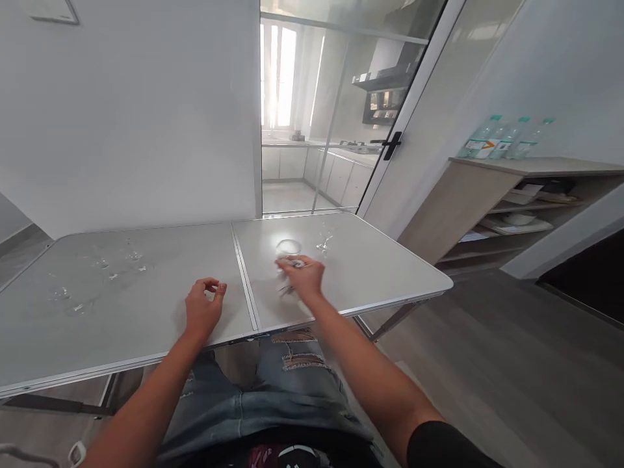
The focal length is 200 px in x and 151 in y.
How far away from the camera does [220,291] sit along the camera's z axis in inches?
16.79

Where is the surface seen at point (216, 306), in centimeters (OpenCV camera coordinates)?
(-20.1, 20.2, 39.6)

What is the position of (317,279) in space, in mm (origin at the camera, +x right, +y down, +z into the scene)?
(8, 131, 440)

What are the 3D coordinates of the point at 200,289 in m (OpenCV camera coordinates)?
(-0.240, 0.159, 0.401)

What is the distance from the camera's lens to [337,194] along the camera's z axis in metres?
2.483

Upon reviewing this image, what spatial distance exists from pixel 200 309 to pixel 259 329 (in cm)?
14.7

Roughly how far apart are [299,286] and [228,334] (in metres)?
0.219

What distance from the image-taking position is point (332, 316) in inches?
15.83

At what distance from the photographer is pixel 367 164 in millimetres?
2069

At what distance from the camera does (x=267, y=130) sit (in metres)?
2.969

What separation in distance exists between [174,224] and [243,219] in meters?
0.256

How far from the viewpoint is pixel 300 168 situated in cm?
301.3

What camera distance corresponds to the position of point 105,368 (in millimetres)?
318

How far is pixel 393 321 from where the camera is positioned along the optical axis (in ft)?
3.006

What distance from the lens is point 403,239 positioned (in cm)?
147.0

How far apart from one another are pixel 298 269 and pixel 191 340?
0.275m
